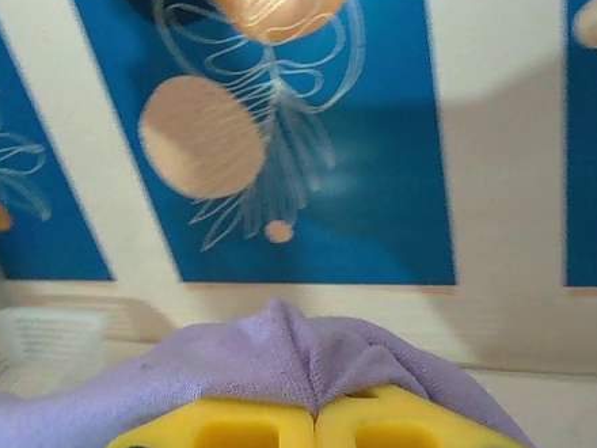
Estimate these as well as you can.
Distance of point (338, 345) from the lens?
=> 88 mm.
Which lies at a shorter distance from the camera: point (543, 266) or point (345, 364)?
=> Point (345, 364).
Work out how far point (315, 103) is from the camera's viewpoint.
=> 608 mm.
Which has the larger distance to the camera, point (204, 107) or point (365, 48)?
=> Point (204, 107).
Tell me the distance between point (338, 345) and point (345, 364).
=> 3 mm.
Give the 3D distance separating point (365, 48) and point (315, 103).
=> 88 mm.
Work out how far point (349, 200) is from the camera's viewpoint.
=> 662 mm.
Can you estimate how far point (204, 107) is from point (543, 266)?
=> 452 mm.
